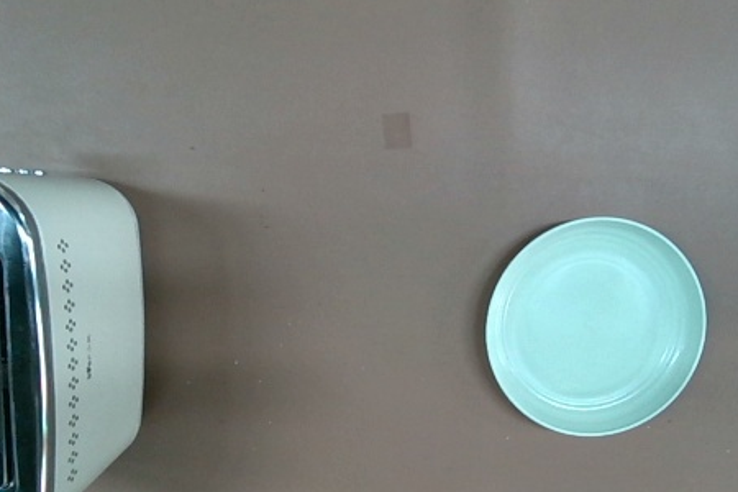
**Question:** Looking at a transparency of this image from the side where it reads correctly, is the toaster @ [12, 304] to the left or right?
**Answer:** left

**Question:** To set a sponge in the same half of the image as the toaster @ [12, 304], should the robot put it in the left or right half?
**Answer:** left

